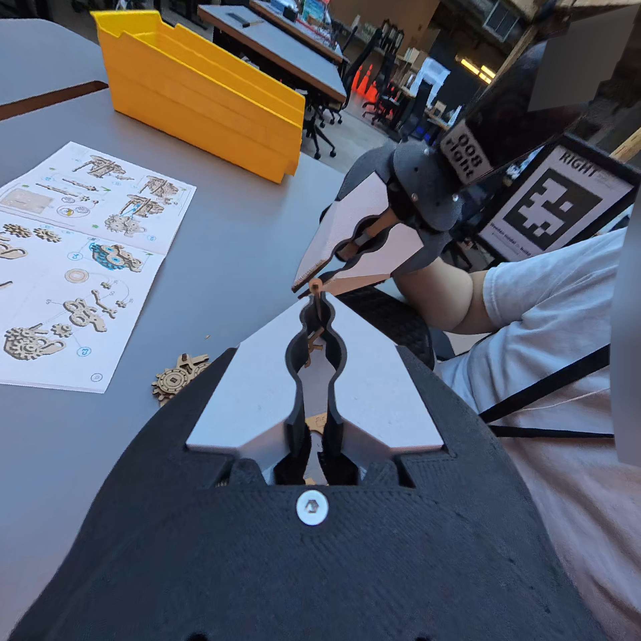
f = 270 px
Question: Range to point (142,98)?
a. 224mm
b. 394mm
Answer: b

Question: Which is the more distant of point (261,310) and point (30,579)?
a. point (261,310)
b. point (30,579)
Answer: a

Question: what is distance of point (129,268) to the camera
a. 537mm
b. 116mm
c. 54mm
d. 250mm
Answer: d

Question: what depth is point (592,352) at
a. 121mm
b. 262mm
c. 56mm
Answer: b

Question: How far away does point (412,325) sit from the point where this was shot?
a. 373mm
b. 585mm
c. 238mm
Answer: a

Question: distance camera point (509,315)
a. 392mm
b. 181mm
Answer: a

